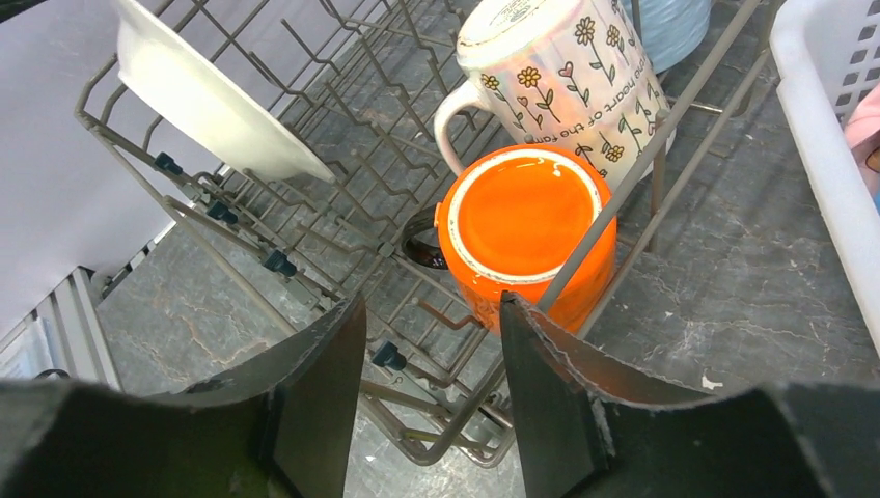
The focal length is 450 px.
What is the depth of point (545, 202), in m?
0.208
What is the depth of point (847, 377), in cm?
24.2
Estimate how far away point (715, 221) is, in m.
0.301
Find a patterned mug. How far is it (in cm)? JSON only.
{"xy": [554, 62], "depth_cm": 21.8}
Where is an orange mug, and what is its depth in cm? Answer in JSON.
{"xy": [523, 202], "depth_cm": 21.1}
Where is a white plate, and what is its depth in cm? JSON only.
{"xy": [166, 72], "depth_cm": 25.5}
